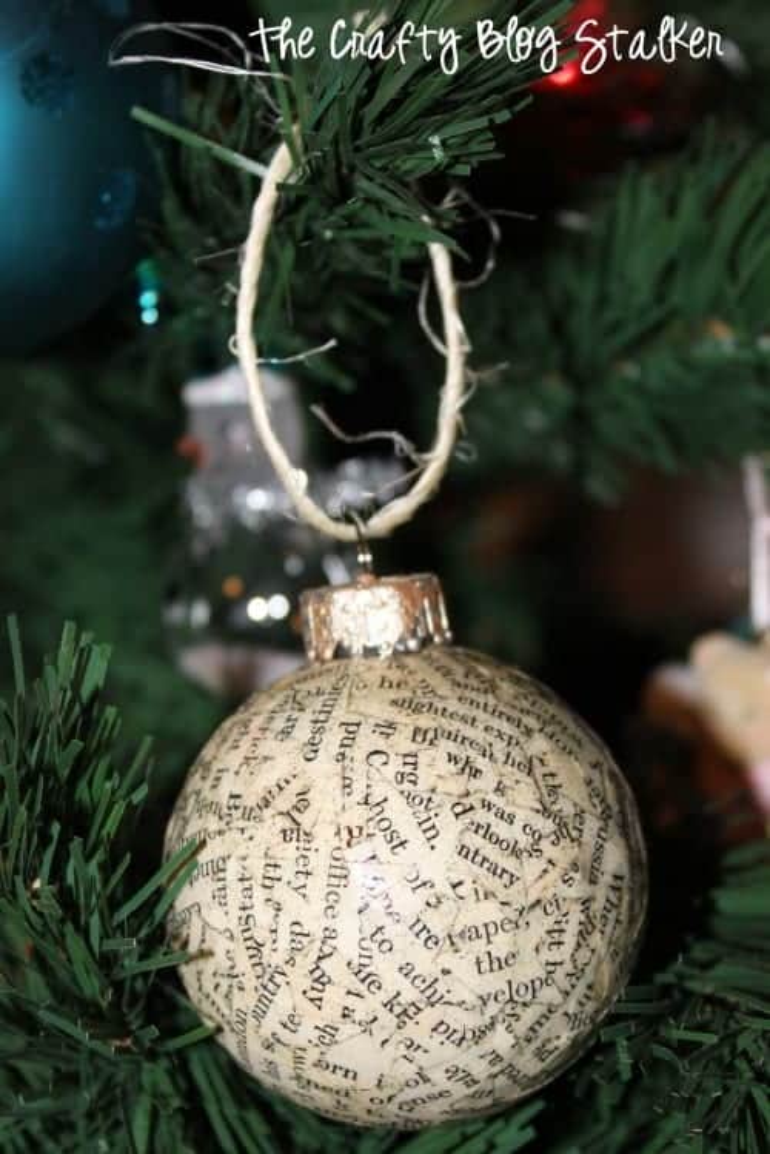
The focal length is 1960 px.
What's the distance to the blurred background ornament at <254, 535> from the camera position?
It's about 37.7 cm away.
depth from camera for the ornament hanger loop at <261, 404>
Around 27.1 cm.
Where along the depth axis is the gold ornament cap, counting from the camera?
27.2 cm or so.
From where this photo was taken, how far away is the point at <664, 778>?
Depth: 36.2 cm.
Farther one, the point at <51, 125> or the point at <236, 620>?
The point at <236, 620>, it's more distant.
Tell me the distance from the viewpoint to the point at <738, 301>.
Estimated at 33.6 cm.
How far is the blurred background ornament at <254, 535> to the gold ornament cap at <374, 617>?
Roughly 10.9 cm.
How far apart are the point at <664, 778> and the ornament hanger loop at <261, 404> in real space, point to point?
My estimate is 12.9 cm.
